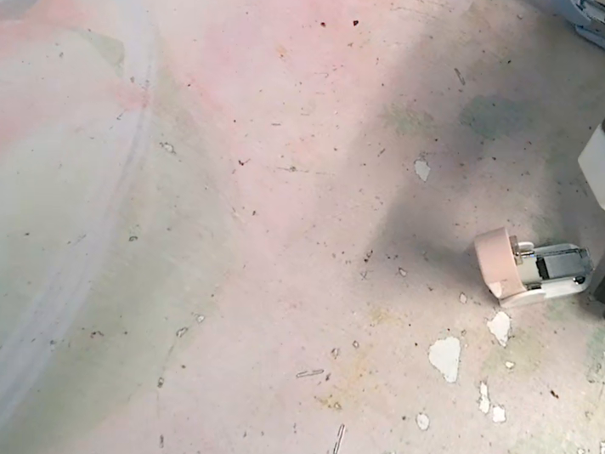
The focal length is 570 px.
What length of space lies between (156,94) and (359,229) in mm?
125

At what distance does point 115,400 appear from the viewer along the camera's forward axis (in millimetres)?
277

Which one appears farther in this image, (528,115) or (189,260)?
(528,115)

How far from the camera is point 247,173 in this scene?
0.315 metres

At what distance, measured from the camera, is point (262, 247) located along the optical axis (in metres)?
0.303

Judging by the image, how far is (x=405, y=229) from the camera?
0.313m

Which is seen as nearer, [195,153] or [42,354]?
[42,354]

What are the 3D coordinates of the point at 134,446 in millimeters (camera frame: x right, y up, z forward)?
(-63, -83, 272)

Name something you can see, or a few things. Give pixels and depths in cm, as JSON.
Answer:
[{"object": "blue stapler", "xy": [590, 10], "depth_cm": 36.4}]

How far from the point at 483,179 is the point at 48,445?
0.236 m

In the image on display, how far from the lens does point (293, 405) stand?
28.1 centimetres

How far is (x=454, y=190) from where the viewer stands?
32.4 cm

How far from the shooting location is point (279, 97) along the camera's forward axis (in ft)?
1.092

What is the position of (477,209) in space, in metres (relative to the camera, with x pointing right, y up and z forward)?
(0.103, 0.009, 0.321)

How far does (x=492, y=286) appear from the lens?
0.278 metres

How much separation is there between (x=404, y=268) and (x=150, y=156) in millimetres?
139

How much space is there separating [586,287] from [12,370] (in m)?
0.280

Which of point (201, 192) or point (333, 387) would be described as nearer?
point (333, 387)
